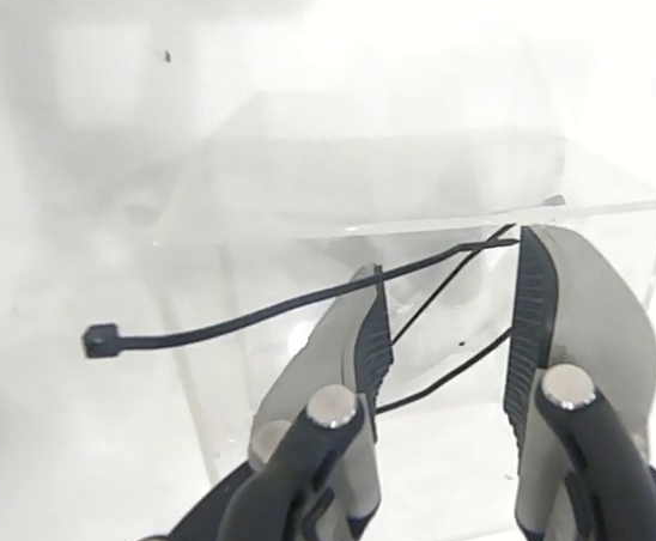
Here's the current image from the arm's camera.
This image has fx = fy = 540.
From the viewpoint of this photo, the surface at (96, 289) is 14.0 cm away.
Checking the surface at (450, 99) against the surface at (510, 443), the one with less depth is the surface at (450, 99).
The surface at (406, 426) lies at a distance from the surface at (510, 443) of about 4.1 cm.
Between the surface at (96, 303) and the surface at (406, 426), the one closer to the camera is the surface at (96, 303).
In camera coordinates, the surface at (321, 290) has a depth of 14.2 cm.
